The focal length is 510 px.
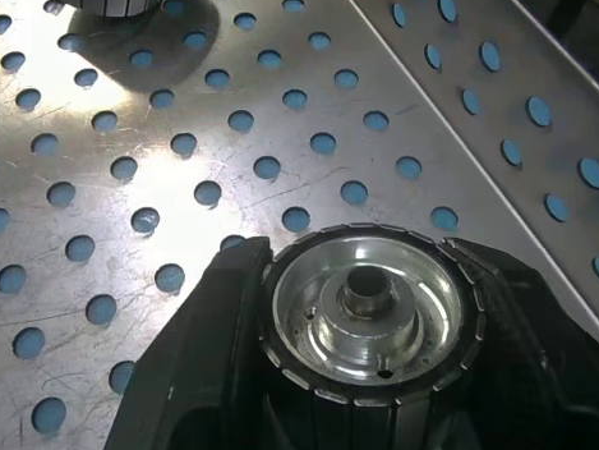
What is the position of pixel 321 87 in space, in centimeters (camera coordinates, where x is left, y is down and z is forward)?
(-0.6, -4.0, 14.3)

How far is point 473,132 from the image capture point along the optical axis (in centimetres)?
13.9

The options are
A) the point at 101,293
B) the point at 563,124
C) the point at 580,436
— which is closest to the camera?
the point at 580,436

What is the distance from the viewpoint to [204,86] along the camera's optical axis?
0.465ft

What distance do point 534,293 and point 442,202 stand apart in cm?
5.2

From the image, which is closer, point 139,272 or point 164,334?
point 164,334

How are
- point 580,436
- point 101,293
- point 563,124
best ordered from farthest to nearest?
point 563,124 → point 101,293 → point 580,436

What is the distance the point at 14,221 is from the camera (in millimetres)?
120

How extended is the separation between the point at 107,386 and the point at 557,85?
0.135 metres

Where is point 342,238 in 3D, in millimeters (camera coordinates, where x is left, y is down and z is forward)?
(-9, 3, 100)

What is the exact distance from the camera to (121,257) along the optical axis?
117mm

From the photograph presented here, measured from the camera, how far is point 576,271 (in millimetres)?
121

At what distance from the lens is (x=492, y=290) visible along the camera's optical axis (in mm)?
81

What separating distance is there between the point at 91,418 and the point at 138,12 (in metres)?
0.113

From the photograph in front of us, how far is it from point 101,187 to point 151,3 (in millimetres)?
63

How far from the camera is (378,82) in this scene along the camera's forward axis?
0.144 metres

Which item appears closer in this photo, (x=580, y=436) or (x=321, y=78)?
(x=580, y=436)

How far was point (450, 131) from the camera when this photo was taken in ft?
0.449

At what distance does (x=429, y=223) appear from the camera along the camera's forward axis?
124 mm

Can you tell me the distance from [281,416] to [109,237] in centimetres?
6.1

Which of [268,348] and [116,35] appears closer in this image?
[268,348]

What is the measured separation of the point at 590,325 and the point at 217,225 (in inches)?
3.57

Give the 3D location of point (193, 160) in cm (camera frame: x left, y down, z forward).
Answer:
(2.8, -1.7, 13.1)
